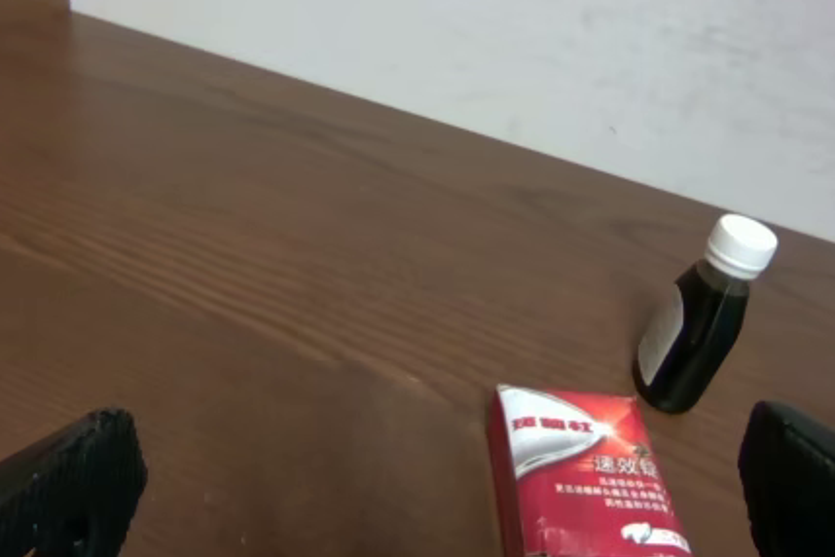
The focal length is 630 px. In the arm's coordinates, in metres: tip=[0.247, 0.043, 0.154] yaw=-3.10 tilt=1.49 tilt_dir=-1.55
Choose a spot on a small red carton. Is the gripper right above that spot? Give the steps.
Small red carton: pixel (584, 501)
Where the gripper would land: below the picture
Error right in the picture ≈ 0.094 m
Error up in the picture ≈ 0.090 m
Picture right, in the arm's axes = (cos(yaw), sin(yaw)) = (cos(-3.10), sin(-3.10)) = (-0.999, -0.042)
Picture up, in the arm's axes = (-sin(yaw), cos(yaw)) = (0.042, -0.999)
Move = error right × picture right + error up × picture up = 0.094 × (-0.999, -0.042) + 0.090 × (0.042, -0.999) = (-0.090, -0.094) m
New position = tip + move = (0.247, 0.043) + (-0.090, -0.094) = (0.157, -0.051) m
Length of the move = √((-0.090)² + (-0.094)²) = 0.130 m
Lined up (within 0.02 m)? 0.130 ≥ 0.02, so no
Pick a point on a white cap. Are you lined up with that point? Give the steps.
White cap: pixel (740, 242)
Where the gripper would land: below the picture
Error right in the picture ≈ 0.170 m
Error up in the picture ≈ 0.193 m
Picture right, in the arm's axes = (cos(yaw), sin(yaw)) = (cos(-3.10), sin(-3.10)) = (-0.999, -0.042)
Picture up, in the arm's axes = (-sin(yaw), cos(yaw)) = (0.042, -0.999)
Move = error right × picture right + error up × picture up = 0.170 × (-0.999, -0.042) + 0.193 × (0.042, -0.999) = (-0.162, -0.200) m
New position = tip + move = (0.247, 0.043) + (-0.162, -0.200) = (0.085, -0.157) m
Length of the move = √((-0.162)² + (-0.200)²) = 0.257 m
Lined up (within 0.02 m)? 0.257 ≥ 0.02, so no
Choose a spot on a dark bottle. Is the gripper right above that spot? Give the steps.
Dark bottle: pixel (697, 320)
Where the gripper would land: below the picture
Error right in the picture ≈ 0.168 m
Error up in the picture ≈ 0.188 m
Picture right, in the arm's axes = (cos(yaw), sin(yaw)) = (cos(-3.10), sin(-3.10)) = (-0.999, -0.042)
Picture up, in the arm's axes = (-sin(yaw), cos(yaw)) = (0.042, -0.999)
Move = error right × picture right + error up × picture up = 0.168 × (-0.999, -0.042) + 0.188 × (0.042, -0.999) = (-0.160, -0.195) m
New position = tip + move = (0.247, 0.043) + (-0.160, -0.195) = (0.087, -0.152) m
Length of the move = √((-0.160)² + (-0.195)²) = 0.252 m
Lined up (within 0.02 m)? 0.252 ≥ 0.02, so no
